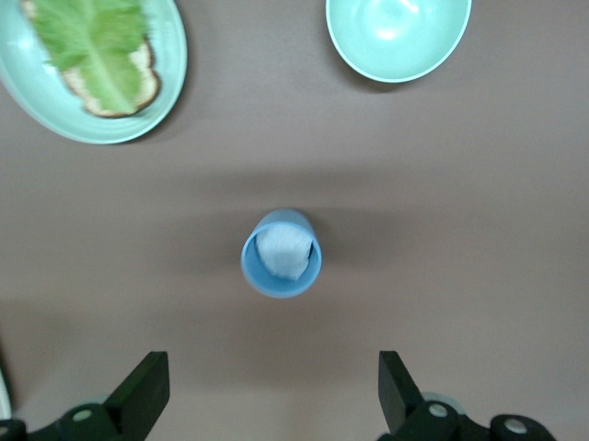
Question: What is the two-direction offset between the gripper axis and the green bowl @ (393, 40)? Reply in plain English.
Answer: Aligning the claw with the green bowl @ (393, 40) in the gripper's own frame takes 11.2 cm right and 23.8 cm up.

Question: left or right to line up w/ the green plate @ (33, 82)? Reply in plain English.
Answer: Relative to the gripper, the green plate @ (33, 82) is on the left.

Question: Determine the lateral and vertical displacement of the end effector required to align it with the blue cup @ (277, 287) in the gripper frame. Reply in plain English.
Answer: The alignment correction needed for the blue cup @ (277, 287) in the tool frame is 1.2 cm left and 2.5 cm down.

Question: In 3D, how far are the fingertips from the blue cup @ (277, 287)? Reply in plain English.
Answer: Measured from the fingertips, the blue cup @ (277, 287) is 22.4 cm away.

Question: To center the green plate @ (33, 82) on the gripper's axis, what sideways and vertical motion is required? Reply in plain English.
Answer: Aligning the claw with the green plate @ (33, 82) in the gripper's frame takes 27.8 cm left and 19.8 cm up.

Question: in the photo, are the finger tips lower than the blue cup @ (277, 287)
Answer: Yes.

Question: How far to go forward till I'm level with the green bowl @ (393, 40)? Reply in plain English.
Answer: The remaining forward travel before the fingers are even with the green bowl @ (393, 40) is 23.3 cm.

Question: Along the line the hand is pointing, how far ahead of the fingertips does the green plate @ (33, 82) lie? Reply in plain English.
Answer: The gripper's remaining advance to be level with the green plate @ (33, 82) is 24.0 cm.

